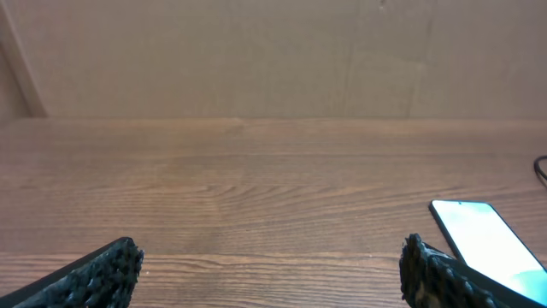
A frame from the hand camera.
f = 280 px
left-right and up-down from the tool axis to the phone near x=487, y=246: Right 23 centimeters, down 15 centimeters
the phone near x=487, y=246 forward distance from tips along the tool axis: 15 centimeters
